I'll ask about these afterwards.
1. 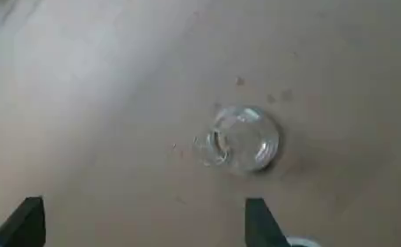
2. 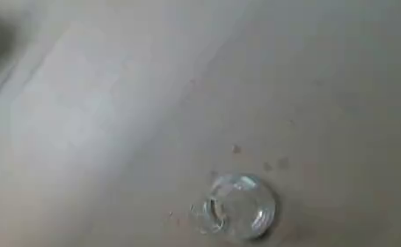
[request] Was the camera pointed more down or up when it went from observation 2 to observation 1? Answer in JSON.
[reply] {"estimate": "down"}
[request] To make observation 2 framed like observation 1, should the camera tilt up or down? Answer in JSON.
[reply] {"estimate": "down"}
